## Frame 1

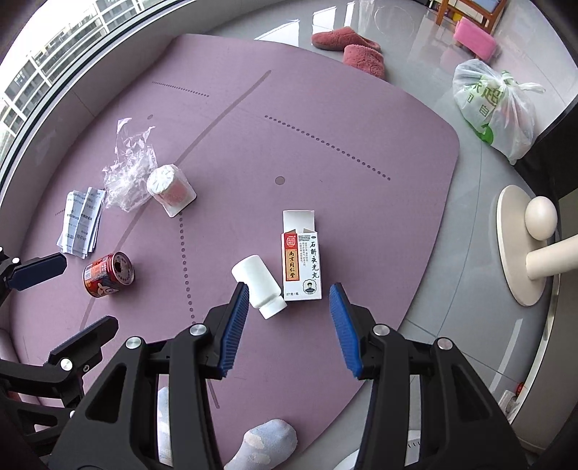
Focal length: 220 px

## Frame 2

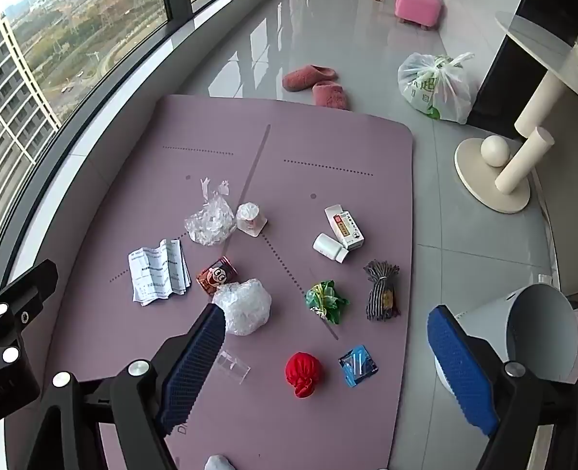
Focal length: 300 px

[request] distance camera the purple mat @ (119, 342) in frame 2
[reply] 0.660 m.
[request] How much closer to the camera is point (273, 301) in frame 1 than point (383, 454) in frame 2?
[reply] 0.248 m.
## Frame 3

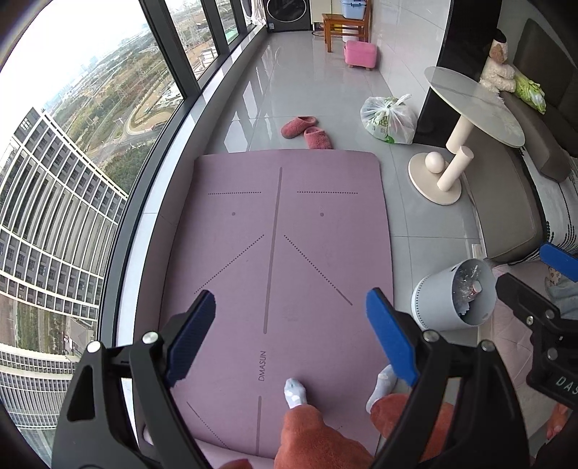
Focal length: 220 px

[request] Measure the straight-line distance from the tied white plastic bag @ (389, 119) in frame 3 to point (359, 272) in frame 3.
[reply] 0.794 m.
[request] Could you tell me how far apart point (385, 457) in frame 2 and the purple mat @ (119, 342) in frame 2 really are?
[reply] 0.719 m.
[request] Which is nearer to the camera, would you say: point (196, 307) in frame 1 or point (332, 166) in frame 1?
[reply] Point (196, 307) in frame 1.
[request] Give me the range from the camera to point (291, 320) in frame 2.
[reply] 0.685 m.
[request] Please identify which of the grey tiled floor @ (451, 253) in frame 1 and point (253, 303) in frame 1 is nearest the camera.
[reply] Point (253, 303) in frame 1.
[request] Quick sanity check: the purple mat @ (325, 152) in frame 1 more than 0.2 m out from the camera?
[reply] Yes.
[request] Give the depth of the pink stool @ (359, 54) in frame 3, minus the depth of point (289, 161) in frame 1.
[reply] 0.954 m.
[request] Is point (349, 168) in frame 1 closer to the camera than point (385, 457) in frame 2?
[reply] Yes.
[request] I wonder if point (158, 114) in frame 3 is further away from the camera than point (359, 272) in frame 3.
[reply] Yes.
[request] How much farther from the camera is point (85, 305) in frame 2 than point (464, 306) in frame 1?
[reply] 0.390 m.
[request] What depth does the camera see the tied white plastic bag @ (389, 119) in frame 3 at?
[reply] 0.956 m.
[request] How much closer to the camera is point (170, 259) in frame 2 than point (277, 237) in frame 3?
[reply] 0.179 m.
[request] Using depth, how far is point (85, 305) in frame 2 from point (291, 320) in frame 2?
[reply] 0.607 m.
